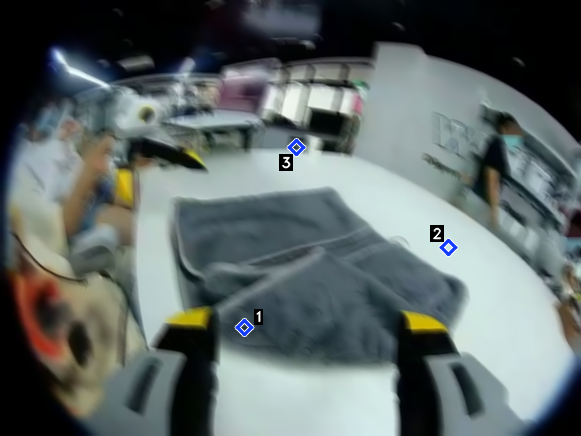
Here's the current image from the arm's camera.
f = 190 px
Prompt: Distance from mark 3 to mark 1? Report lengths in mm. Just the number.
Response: 2399

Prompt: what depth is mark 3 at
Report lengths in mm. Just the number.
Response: 2275

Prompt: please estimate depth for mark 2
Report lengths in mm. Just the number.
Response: 369

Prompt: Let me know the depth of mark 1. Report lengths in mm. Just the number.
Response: 133

